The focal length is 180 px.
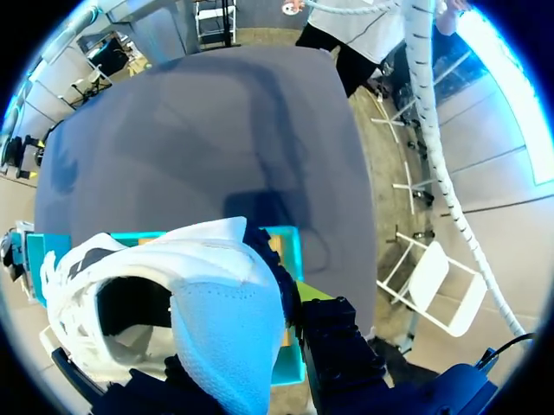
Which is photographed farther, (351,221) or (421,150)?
(421,150)

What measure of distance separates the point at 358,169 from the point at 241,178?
294mm

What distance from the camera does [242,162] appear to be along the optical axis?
40.5 centimetres

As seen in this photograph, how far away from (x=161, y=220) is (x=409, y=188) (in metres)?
1.701

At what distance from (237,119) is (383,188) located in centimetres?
125.8

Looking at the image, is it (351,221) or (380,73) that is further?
(380,73)

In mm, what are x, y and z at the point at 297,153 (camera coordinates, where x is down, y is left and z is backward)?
(-139, -52, -418)

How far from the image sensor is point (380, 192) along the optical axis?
1.245 metres

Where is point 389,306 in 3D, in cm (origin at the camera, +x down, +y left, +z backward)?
(79.6, -96.4, -117.0)

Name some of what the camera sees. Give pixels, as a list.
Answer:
- shoebox (290, 259)
- white shoe (208, 295)

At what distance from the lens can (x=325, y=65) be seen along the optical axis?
46.6 cm

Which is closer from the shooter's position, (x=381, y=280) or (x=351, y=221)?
(x=351, y=221)

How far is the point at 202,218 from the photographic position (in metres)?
0.385

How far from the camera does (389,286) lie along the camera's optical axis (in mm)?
1193

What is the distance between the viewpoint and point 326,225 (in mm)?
404

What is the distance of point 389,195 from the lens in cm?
125.4

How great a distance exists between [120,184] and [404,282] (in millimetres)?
1886

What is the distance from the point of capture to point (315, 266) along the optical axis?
0.392 metres
